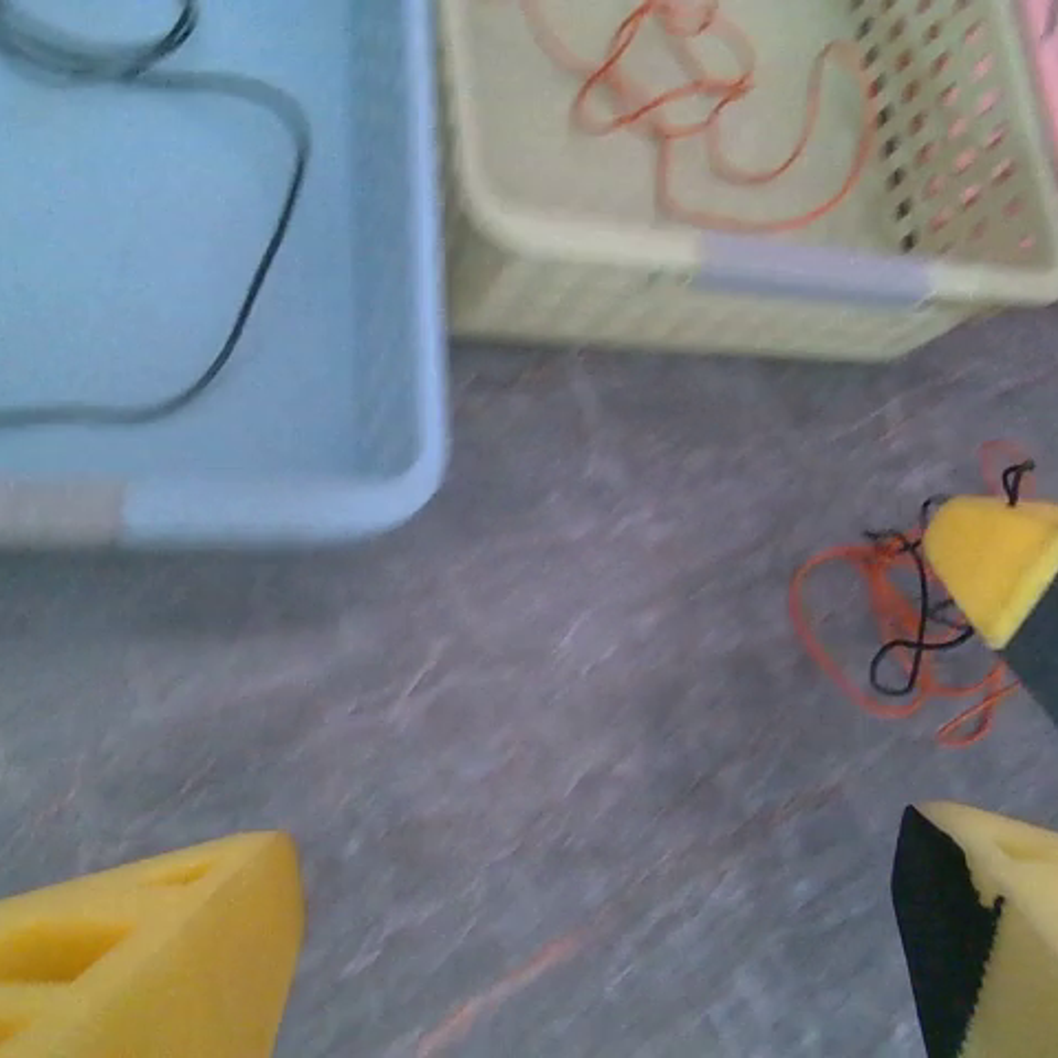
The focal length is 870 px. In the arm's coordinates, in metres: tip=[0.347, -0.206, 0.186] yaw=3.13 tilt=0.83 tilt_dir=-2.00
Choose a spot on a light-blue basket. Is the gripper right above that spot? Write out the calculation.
Light-blue basket: at (78, 230)
Where the gripper would land: (364, 813)
Gap right in the image: about -0.095 m
Gap up in the image: about 0.166 m
Image right, in the arm's axes = (cos(yaw), sin(yaw)) = (cos(3.13), sin(3.13)) = (-1.000, 0.012)
Image up, in the arm's axes = (-sin(yaw), cos(yaw)) = (-0.012, -1.000)
Move = gap right * image right + gap up * image up = -0.095 * (-1.000, 0.012) + 0.166 * (-0.012, -1.000) = (0.093, -0.167) m
Goal = tip + move = (0.347, -0.206) + (0.093, -0.167) = (0.440, -0.373) m
Length of the move = sqrt(0.093^2 + (-0.167)^2) = 0.191 m
Lined up (within 0.02 m)? 0.191 >= 0.02, so no
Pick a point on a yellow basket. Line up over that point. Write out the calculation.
Yellow basket: at (944, 236)
Where the gripper would land: (364, 813)
Gap right in the image: about 0.199 m
Gap up in the image: about 0.208 m
Image right, in the arm's axes = (cos(yaw), sin(yaw)) = (cos(3.13), sin(3.13)) = (-1.000, 0.012)
Image up, in the arm's axes = (-sin(yaw), cos(yaw)) = (-0.012, -1.000)
Move = gap right * image right + gap up * image up = 0.199 * (-1.000, 0.012) + 0.208 * (-0.012, -1.000) = (-0.201, -0.206) m
Goal = tip + move = (0.347, -0.206) + (-0.201, -0.206) = (0.146, -0.412) m
Length of the move = sqrt((-0.201)^2 + (-0.206)^2) = 0.288 m
Lined up to begin with (within 0.02 m)? 0.288 >= 0.02, so no
